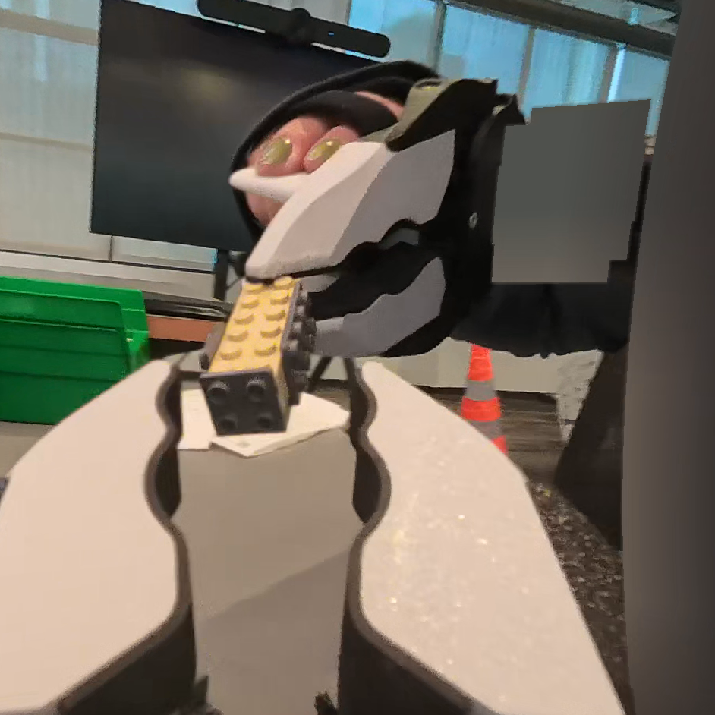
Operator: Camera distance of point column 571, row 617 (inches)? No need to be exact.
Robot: 3 in, roughly.
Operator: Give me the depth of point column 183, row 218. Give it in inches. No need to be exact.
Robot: Its depth is about 110 in.
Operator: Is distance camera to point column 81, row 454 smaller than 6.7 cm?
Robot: No.
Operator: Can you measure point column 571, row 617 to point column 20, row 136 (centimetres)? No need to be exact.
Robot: Around 442 cm.
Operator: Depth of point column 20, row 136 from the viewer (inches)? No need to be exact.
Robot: It's 144 in away.
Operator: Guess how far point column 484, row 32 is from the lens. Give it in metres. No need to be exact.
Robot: Estimated at 4.73 m.
